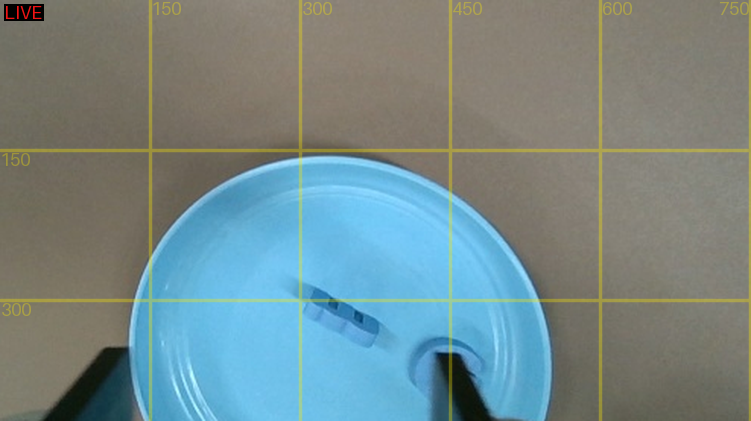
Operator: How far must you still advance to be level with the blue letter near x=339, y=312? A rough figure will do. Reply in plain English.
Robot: Only counting the approach direction, the blue letter near x=339, y=312 is forward of the fingertip plane by 119 millimeters.
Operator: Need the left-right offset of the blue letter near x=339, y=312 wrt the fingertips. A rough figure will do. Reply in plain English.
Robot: In the left-right direction, the blue letter near x=339, y=312 is displaced from the claw by 20 millimeters right.
